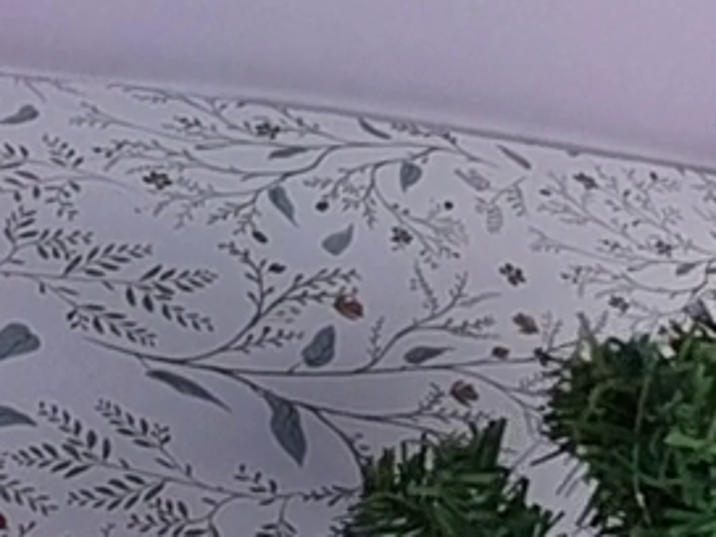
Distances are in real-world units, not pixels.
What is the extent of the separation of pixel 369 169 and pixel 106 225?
178mm

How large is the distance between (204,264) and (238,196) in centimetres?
6.1

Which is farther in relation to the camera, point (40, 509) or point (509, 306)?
point (509, 306)

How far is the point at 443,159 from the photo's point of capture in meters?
0.596

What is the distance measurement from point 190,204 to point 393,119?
18.4 centimetres

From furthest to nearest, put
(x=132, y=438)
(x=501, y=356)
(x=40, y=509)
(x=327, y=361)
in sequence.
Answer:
(x=501, y=356) > (x=327, y=361) > (x=132, y=438) > (x=40, y=509)

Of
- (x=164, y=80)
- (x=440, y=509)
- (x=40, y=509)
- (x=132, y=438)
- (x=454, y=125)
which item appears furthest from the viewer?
(x=454, y=125)

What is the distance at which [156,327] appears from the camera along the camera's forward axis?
0.414 m

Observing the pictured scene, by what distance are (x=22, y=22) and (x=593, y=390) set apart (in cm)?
46.0

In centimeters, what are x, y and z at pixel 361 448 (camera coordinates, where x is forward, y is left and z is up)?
(40.3, -0.2, -8.2)

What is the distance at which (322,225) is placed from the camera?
0.505 metres

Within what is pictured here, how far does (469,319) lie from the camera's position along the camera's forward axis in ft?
1.598

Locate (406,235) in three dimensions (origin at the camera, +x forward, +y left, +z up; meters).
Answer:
(0.522, -0.028, 0.019)

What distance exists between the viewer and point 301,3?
557 mm

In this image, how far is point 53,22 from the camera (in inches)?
20.56

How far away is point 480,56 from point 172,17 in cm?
21.7

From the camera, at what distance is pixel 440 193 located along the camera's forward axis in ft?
1.858

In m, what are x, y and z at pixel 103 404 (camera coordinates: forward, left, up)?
(0.374, 0.110, -0.058)

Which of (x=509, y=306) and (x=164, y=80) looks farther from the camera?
(x=164, y=80)

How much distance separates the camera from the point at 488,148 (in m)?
0.620

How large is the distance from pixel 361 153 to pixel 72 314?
0.233 m

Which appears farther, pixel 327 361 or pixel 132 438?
pixel 327 361

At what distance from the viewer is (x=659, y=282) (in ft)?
1.890
